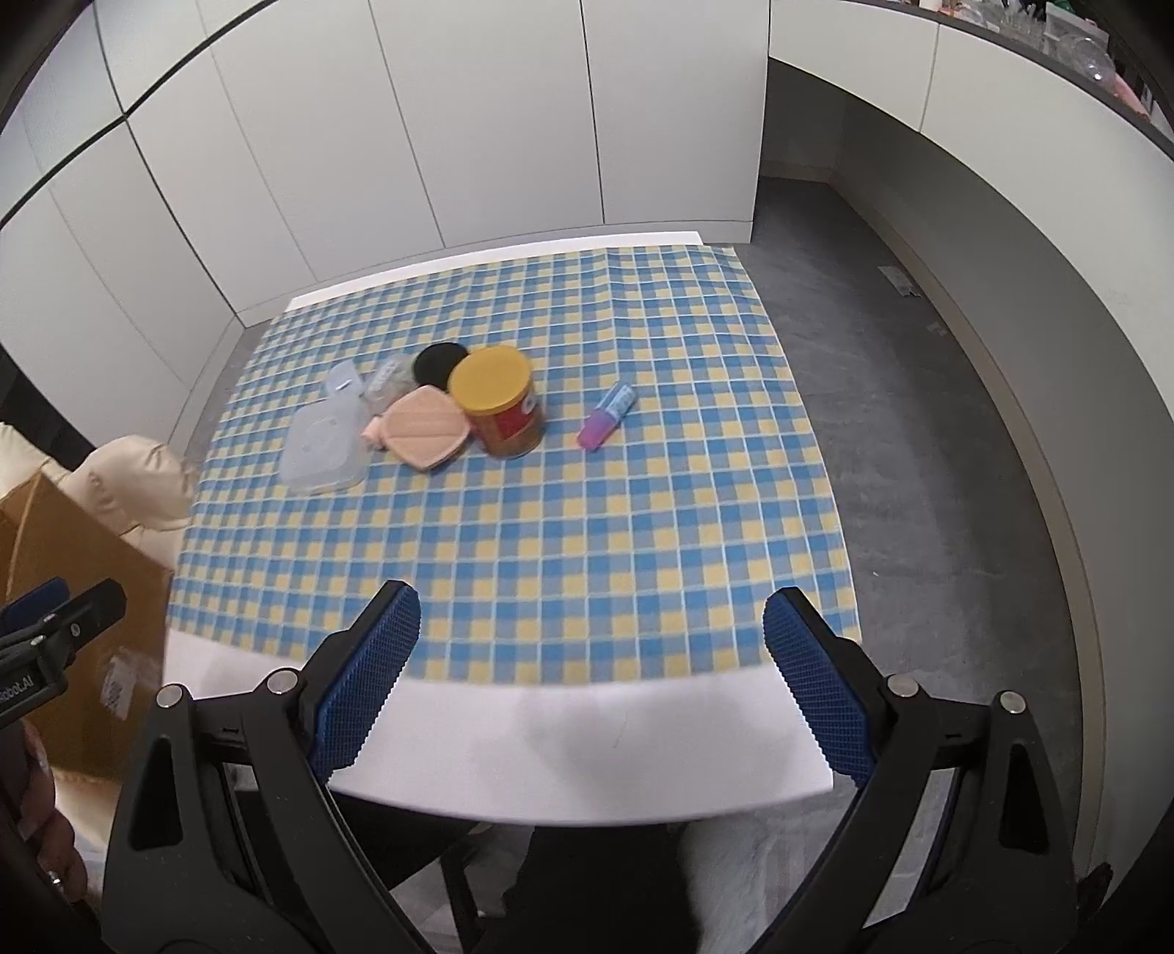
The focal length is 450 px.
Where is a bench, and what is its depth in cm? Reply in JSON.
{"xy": [571, 748], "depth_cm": 22.4}
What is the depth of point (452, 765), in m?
0.221
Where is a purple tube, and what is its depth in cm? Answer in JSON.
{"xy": [607, 414], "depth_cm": 32.2}
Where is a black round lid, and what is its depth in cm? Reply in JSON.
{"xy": [439, 363], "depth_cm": 37.0}
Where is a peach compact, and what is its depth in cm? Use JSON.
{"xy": [426, 428], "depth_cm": 32.3}
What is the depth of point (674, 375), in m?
0.356
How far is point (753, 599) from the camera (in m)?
0.259
